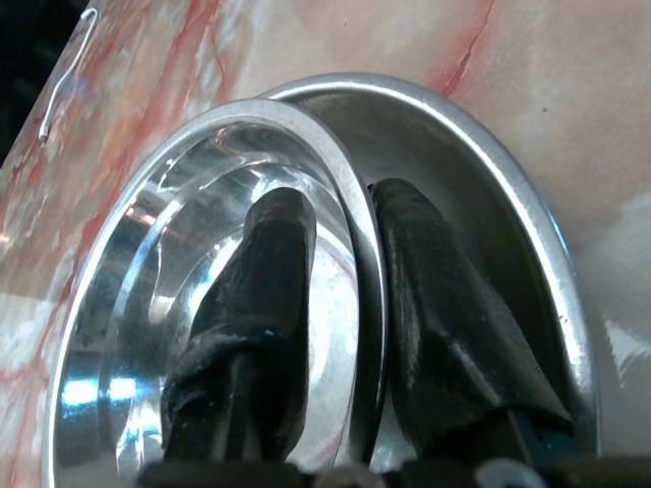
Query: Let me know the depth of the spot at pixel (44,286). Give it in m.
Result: around 0.335 m
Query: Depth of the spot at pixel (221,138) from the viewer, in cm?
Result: around 14.2 cm
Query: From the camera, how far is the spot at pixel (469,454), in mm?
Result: around 64 mm
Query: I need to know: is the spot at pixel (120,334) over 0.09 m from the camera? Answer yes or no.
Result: yes
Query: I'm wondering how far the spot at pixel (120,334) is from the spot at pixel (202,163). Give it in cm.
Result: around 7.9 cm
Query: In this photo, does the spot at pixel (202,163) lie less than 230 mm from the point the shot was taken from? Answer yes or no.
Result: yes
